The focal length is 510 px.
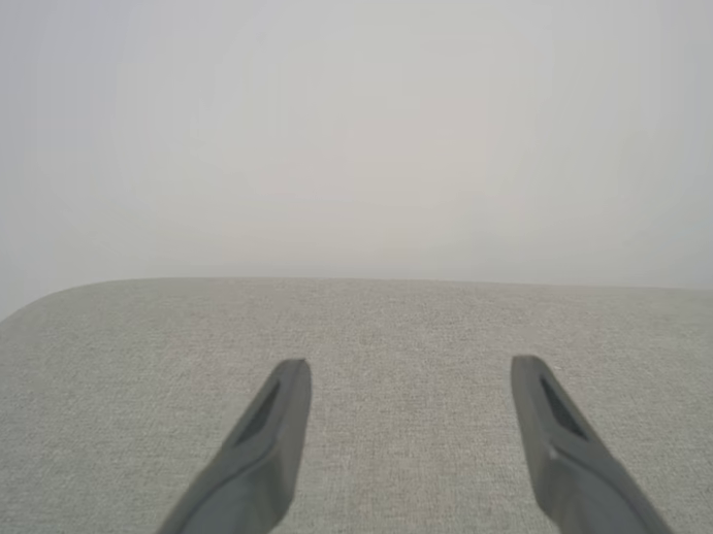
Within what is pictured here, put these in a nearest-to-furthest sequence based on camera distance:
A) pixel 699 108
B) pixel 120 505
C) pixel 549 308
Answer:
pixel 120 505
pixel 549 308
pixel 699 108

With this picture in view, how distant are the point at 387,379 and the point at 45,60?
0.544m

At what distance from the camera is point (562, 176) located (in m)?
0.615

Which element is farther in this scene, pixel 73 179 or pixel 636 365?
pixel 73 179

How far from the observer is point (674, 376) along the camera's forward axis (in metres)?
0.320

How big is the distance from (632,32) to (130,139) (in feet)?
1.951

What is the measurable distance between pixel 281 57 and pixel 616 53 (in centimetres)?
38.0

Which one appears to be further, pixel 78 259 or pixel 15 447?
pixel 78 259

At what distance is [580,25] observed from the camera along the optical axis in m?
0.540

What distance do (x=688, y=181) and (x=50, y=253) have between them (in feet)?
2.754

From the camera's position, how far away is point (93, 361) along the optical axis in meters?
0.386

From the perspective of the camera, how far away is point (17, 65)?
0.601 m

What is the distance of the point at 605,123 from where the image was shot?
58.2cm

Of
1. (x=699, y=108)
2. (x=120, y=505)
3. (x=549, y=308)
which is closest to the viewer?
(x=120, y=505)

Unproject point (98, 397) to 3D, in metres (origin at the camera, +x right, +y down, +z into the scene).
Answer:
(-0.169, 0.086, 0.344)

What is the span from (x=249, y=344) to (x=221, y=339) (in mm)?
27

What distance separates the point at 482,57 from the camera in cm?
56.2

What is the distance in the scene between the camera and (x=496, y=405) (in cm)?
30.2

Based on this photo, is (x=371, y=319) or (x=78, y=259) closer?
(x=371, y=319)

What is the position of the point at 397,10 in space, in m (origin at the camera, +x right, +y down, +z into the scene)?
(0.044, -0.278, 0.548)

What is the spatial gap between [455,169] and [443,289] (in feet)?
0.696

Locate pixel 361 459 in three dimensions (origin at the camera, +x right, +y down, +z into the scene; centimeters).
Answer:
(0.2, 10.5, 27.3)

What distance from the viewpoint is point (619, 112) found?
0.576m
